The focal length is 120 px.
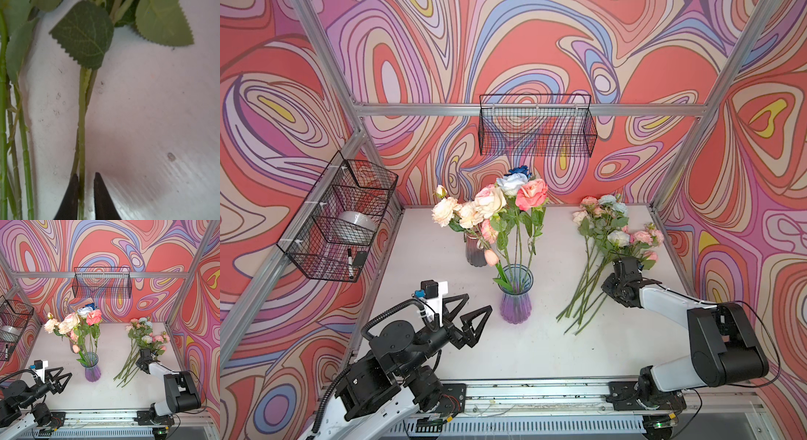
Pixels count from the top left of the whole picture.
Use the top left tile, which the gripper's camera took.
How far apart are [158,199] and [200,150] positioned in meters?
0.045

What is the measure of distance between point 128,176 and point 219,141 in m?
0.064

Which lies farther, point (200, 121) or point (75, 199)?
point (200, 121)

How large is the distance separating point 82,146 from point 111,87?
0.169 ft

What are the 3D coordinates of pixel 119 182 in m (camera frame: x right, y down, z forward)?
(0.006, 0.055, 0.104)

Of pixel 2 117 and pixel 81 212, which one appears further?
pixel 81 212

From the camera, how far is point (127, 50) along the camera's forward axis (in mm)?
102

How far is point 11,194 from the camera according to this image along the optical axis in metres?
0.106

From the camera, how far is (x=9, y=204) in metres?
0.107

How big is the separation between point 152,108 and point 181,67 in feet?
0.108

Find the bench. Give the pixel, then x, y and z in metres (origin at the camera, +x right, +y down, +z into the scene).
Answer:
[163, 114], at (0.037, 0.003, 0.101)

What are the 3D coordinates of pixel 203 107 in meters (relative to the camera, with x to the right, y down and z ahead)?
(0.062, -0.002, 0.100)

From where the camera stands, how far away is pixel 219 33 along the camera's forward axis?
3.88 inches

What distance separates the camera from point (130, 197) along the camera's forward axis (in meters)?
0.103

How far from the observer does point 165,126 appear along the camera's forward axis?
0.101 m

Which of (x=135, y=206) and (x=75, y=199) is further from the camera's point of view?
(x=135, y=206)

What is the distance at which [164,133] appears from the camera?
0.101 meters

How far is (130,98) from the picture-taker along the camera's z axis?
0.336 ft
